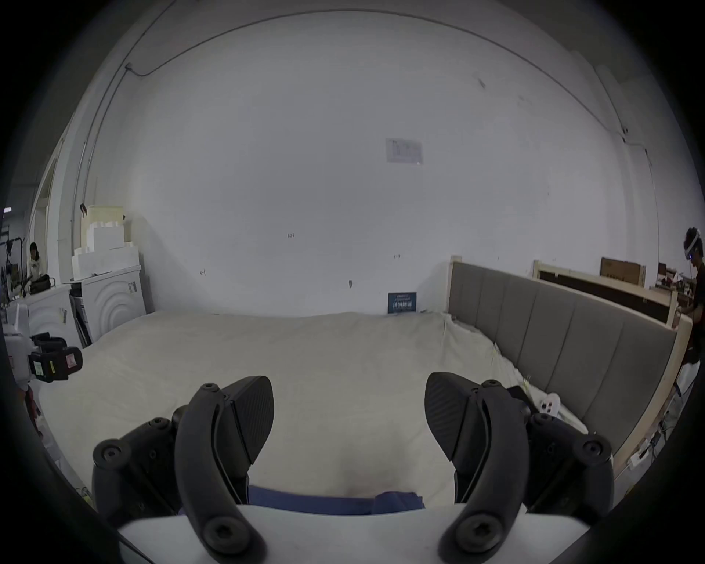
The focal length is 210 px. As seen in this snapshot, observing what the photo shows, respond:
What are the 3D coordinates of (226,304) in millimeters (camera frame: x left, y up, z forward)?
(823, -145, 1195)

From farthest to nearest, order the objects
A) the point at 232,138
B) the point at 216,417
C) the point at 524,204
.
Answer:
1. the point at 524,204
2. the point at 232,138
3. the point at 216,417

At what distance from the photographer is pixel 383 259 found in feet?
3.874

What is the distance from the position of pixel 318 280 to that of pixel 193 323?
77.6cm

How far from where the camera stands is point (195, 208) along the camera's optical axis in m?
1.071

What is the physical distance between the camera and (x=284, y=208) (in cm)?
110.6

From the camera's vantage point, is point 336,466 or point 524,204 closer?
point 336,466

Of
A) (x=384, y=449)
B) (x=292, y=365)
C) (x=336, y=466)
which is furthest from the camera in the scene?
(x=292, y=365)

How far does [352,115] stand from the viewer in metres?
1.002

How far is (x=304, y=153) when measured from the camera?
104.5cm

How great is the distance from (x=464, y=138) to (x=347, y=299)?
131.6 centimetres

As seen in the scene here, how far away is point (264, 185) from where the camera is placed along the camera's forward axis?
3.522 feet

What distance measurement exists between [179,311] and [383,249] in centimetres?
151.5

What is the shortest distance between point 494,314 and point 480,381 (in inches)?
11.94

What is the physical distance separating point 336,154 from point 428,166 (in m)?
0.555

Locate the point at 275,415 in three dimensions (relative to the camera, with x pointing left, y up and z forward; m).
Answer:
(0.192, -0.332, 0.430)

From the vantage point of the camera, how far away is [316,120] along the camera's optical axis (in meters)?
1.001

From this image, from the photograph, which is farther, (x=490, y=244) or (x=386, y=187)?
(x=490, y=244)

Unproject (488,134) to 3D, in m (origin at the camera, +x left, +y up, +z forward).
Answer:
(-0.964, 1.056, 1.025)

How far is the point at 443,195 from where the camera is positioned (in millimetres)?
1118

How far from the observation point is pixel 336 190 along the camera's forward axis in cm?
109.7

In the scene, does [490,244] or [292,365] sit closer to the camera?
[292,365]

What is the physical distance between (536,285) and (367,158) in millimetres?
1047
